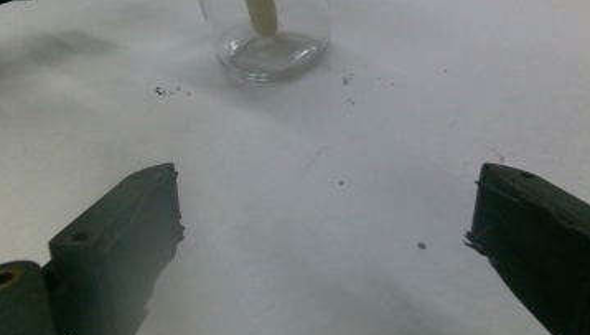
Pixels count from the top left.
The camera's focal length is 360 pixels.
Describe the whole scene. Two dark gripper fingers with ragged inner edges reach in from the left and right over a white surface marked with dark specks and faint reddish lines. At the top, partly cut off, is a clear round container with a pale yellowish stick-like object in it. Soft shadows fall across parts of the surface.
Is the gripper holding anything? No, nothing is between its fingers.
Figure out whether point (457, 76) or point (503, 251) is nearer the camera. point (503, 251)
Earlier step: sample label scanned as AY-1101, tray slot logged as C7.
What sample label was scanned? AY-1101
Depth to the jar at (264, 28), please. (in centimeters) 21.7
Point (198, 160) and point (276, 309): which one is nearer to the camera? point (276, 309)
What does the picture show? An open gripper's dark fingers over a speckled white surface, with a clear container holding a pale yellowish stick-like object at the top.
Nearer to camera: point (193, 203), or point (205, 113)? point (193, 203)
